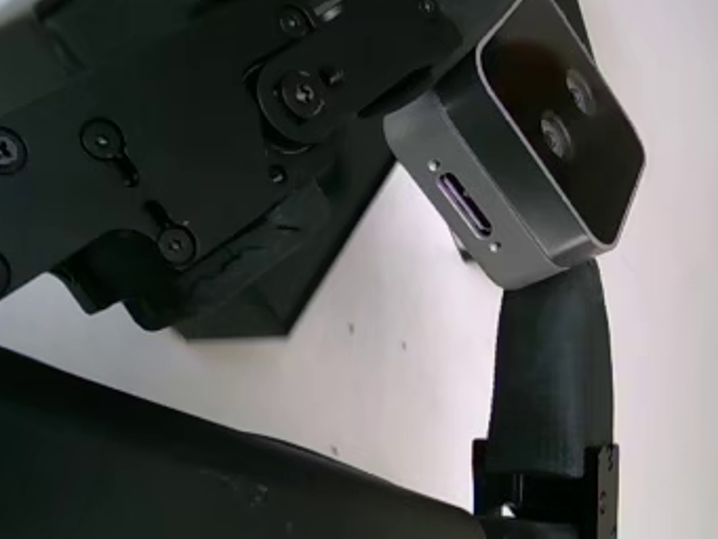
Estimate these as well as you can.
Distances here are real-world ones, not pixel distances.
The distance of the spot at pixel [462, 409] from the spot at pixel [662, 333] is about 19.2 cm.
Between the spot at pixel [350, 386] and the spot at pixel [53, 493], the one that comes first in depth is the spot at pixel [53, 493].
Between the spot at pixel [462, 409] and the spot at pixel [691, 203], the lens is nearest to the spot at pixel [462, 409].
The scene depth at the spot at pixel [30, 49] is 16.9 cm.
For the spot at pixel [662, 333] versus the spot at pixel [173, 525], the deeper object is the spot at pixel [662, 333].
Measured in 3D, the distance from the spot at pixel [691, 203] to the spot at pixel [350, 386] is 32.4 cm.
